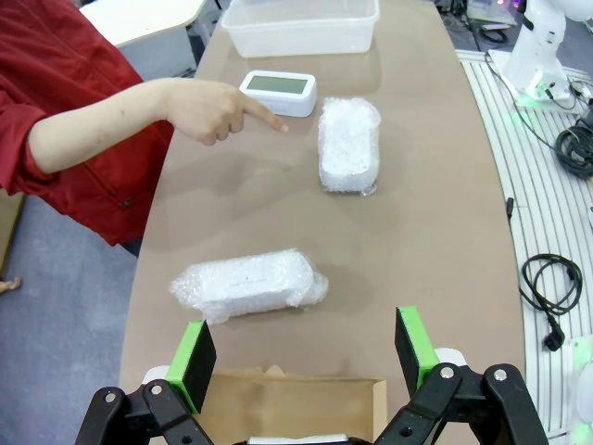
The point at (14, 277) is how far from the camera?
A: 163cm
B: 259cm
=> A
Could you work out the distance between the point at (395, 247) and the bare white clock @ (278, 90)?
A: 34cm
B: 22cm
C: 53cm
D: 14cm
=> A
how far between the point at (374, 344) and the point at (14, 277)
A: 52cm
B: 234cm
C: 110cm
=> B
What's the length of the vector from the point at (34, 401) to the point at (435, 97)?
A: 894cm
B: 113cm
C: 449cm
D: 226cm
=> D
From the camera, how far is the bare white clock @ (278, 90)?
A: 22cm
B: 36cm
C: 57cm
D: 91cm
=> C
what depth is the point at (410, 424) at
A: 10cm
B: 5cm
C: 15cm
D: 7cm
=> D
Along the viewing direction, how far away is the point at (395, 247)?
A: 47cm
B: 151cm
C: 85cm
=> A
what depth is the point at (34, 401) at
A: 259cm
B: 128cm
C: 63cm
D: 525cm
=> B
